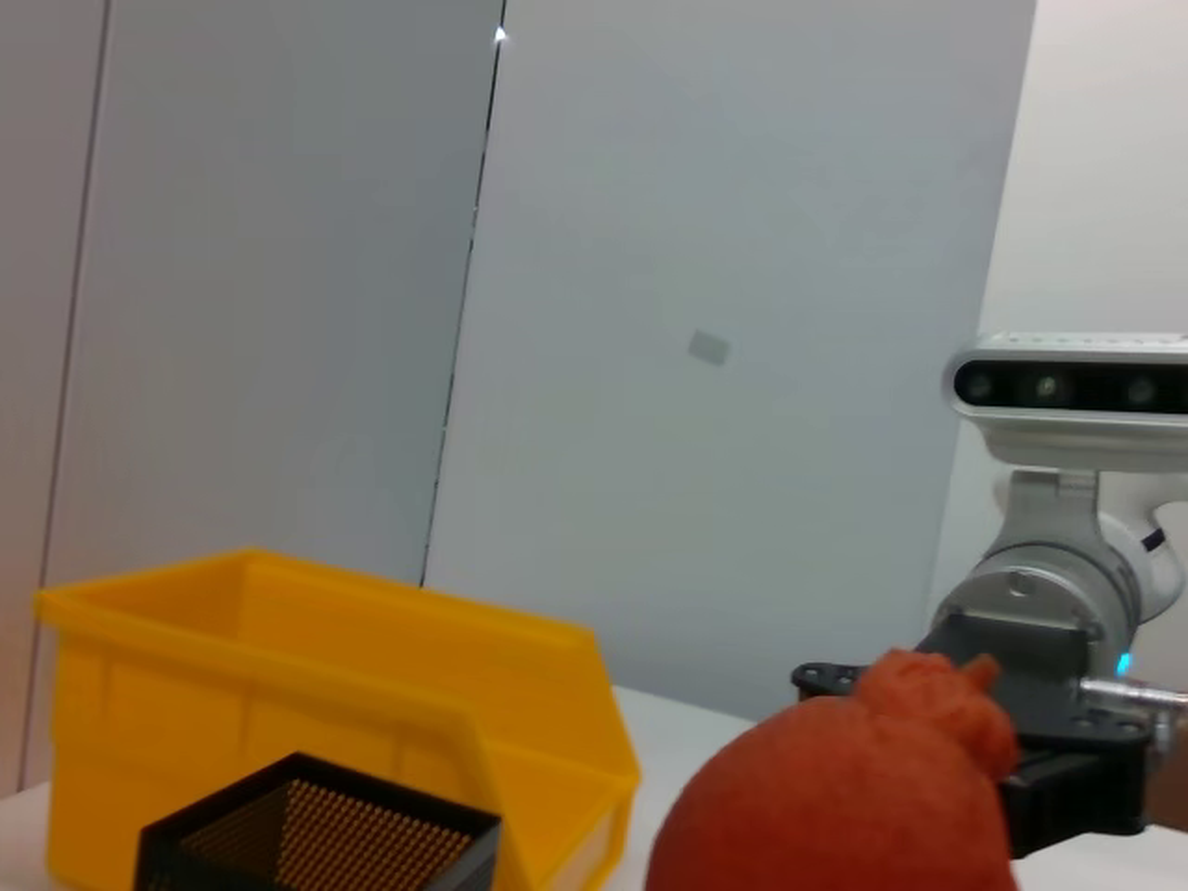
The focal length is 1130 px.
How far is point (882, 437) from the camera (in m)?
0.895
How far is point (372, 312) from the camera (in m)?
0.770
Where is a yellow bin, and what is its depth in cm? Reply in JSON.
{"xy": [208, 669], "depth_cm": 42.0}
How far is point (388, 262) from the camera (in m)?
0.780
